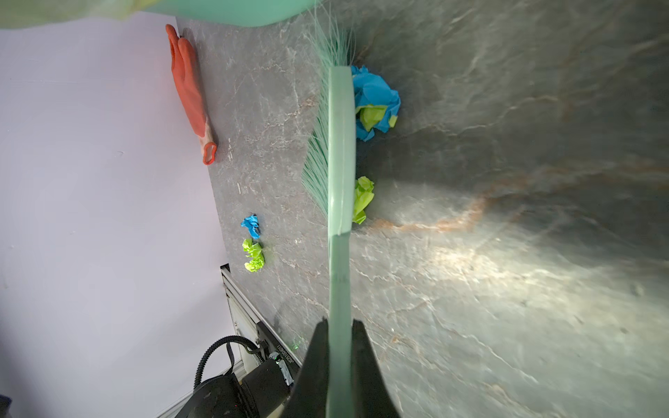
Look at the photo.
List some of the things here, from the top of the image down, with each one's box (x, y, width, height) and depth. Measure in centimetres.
orange rubber glove: [166, 24, 51, 141]; 37.9 cm
blue crumpled paper: [351, 65, 50, 76]; 12.1 cm
green crumpled paper: [359, 105, 29, 27]; 12.8 cm
blue crumpled paper: [241, 215, 19, 25]; 34.8 cm
green crumpled paper: [243, 239, 21, 33]; 35.0 cm

